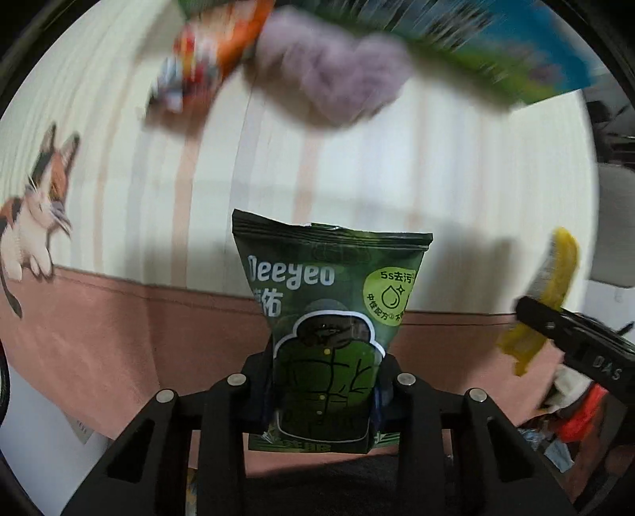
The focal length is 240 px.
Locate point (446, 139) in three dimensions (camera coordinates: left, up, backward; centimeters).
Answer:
(-9.3, 9.5, -14.2)

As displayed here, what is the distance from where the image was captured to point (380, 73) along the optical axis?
0.098 metres

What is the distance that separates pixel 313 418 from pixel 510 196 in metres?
0.220

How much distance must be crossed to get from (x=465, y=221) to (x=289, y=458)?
0.262 meters

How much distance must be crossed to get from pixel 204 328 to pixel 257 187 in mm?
98

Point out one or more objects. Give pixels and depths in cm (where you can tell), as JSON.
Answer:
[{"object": "striped tablecloth", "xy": [357, 158], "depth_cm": 13.9}, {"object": "blurred milk carton", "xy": [495, 52]}, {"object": "green packet", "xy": [329, 317], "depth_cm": 7.5}]

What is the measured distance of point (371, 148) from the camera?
0.138m

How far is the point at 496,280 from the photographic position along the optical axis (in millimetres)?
170

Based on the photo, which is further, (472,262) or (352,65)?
(472,262)

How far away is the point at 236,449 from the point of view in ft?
0.160

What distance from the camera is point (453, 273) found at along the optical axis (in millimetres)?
162

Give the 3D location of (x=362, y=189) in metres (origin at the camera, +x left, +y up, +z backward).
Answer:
(-0.027, 0.049, -0.143)

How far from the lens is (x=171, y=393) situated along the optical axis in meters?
0.064

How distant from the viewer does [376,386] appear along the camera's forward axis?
7.9 cm

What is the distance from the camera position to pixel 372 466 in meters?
0.195

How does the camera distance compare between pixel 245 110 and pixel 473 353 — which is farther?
pixel 473 353

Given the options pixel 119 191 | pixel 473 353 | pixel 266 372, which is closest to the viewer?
pixel 266 372

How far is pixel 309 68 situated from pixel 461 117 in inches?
4.94
